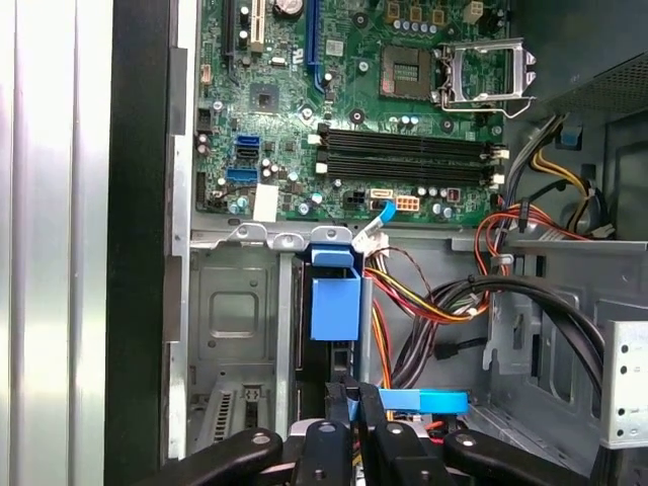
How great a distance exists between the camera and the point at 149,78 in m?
0.142

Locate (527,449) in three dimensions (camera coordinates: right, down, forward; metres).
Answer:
(0.129, 0.127, 0.251)

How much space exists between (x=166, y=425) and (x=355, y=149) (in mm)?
233

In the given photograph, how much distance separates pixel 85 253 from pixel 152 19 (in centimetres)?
22.1

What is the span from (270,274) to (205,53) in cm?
17.6

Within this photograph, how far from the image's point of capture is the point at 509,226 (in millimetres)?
326

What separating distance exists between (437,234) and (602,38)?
0.559 ft

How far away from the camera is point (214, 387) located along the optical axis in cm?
31.7

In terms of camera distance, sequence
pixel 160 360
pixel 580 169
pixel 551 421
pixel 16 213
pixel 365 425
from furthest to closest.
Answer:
pixel 580 169 → pixel 16 213 → pixel 551 421 → pixel 160 360 → pixel 365 425

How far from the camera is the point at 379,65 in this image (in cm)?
32.0

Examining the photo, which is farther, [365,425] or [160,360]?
[160,360]

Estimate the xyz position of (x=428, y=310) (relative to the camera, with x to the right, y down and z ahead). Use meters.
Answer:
(0.067, 0.040, 0.258)

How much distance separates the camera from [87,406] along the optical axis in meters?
0.309

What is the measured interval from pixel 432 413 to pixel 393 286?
0.084m

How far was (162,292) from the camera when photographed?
14.5cm

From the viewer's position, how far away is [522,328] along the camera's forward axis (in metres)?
0.298

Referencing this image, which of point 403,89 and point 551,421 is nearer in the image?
point 551,421

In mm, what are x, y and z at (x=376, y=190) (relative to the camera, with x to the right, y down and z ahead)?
(41, -45, 314)

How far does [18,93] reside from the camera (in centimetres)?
29.5

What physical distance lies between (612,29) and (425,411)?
253 millimetres

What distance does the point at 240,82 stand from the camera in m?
0.303

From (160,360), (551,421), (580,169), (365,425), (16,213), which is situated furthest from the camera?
(580,169)
